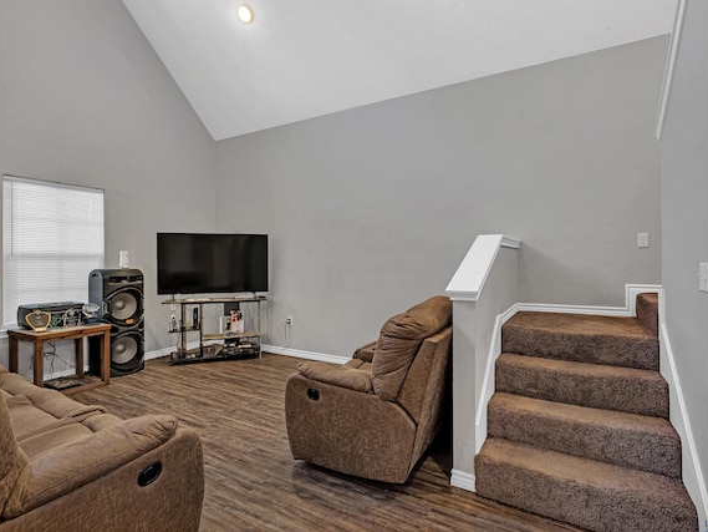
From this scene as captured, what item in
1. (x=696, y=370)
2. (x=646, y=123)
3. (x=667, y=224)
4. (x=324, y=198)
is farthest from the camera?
(x=324, y=198)

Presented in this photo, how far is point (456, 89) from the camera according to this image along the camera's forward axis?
4.01 metres

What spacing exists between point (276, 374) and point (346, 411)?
2.35m

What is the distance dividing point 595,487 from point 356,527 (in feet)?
3.75

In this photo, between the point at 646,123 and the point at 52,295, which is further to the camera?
the point at 52,295

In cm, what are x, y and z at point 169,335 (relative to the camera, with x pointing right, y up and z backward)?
(-245, -93, -530)

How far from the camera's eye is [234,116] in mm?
5348

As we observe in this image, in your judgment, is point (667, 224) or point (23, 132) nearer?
point (667, 224)

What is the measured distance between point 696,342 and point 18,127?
5.49 m

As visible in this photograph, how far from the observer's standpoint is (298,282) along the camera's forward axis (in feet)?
16.6

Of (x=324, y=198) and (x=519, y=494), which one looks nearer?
(x=519, y=494)

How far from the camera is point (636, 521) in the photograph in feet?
5.65

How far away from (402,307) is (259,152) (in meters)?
2.90

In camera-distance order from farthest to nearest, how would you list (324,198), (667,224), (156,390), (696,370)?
(324,198) → (156,390) → (667,224) → (696,370)

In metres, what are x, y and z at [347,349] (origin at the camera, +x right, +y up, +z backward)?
(-0.07, -1.00, -4.70)

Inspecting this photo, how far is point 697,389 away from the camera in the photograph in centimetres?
168

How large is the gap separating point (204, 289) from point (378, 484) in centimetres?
345

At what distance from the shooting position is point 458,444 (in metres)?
2.18

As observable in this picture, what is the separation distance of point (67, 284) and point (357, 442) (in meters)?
3.90

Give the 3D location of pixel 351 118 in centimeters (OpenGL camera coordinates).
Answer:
(-2, 173, -462)

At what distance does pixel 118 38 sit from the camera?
15.3ft

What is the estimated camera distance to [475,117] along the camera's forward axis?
3.92 m

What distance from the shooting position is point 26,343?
13.2 ft
